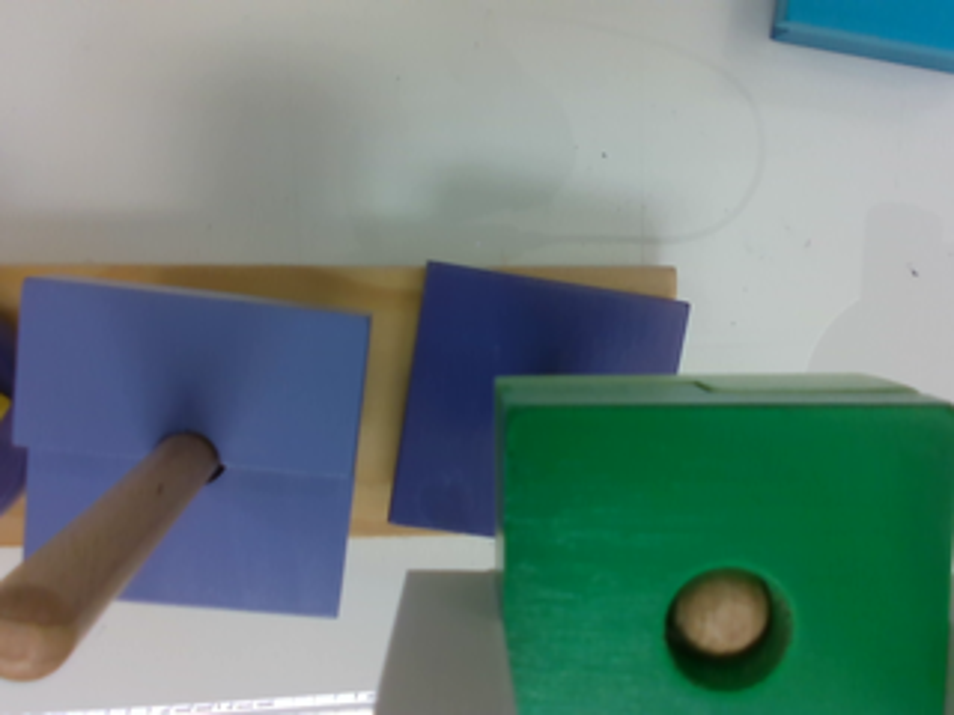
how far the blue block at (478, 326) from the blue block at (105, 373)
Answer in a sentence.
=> The distance of the blue block at (478, 326) from the blue block at (105, 373) is about 104 millimeters.
